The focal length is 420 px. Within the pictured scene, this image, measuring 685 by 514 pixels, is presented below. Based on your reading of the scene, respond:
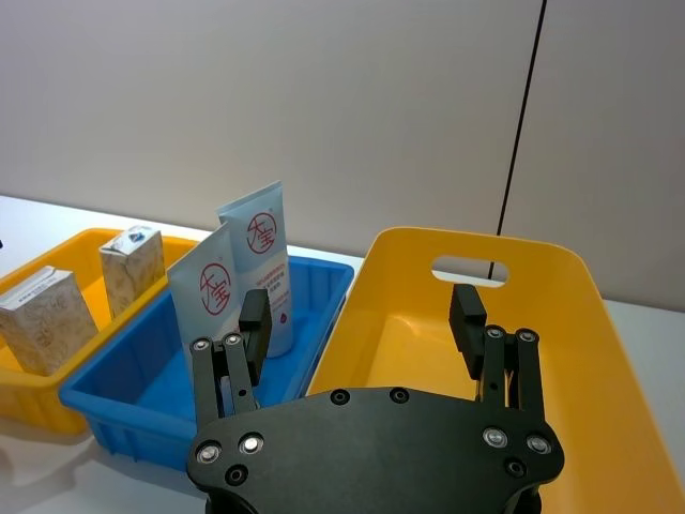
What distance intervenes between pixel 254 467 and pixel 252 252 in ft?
0.914

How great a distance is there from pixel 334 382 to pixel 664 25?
40.9cm

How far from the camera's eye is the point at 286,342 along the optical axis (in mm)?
434

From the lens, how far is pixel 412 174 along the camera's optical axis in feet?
1.657

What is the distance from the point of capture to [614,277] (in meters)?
0.485

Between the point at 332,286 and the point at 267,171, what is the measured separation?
8.07 inches

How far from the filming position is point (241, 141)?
1.854ft

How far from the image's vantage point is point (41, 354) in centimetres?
36.0

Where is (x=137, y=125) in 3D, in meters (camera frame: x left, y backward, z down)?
(0.301, -0.608, -0.187)

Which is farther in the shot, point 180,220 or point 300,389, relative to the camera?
point 180,220

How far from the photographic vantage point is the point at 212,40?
50.3cm

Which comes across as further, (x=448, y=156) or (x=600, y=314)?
(x=448, y=156)

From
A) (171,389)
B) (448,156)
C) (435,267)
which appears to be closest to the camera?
(171,389)

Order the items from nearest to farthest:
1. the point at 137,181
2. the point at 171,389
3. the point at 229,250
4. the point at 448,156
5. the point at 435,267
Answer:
the point at 229,250 < the point at 171,389 < the point at 448,156 < the point at 435,267 < the point at 137,181

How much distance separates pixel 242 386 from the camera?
0.143 m

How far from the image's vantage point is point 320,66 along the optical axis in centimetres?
47.6

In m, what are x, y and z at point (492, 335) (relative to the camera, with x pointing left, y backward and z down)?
(-0.055, -0.156, 0.030)

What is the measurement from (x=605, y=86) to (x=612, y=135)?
4.9 centimetres

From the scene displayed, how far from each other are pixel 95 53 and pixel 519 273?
61.0cm

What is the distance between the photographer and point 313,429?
4.31 inches

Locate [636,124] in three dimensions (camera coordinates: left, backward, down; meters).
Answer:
(-0.282, -0.401, -0.125)

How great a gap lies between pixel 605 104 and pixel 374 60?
23.5 cm
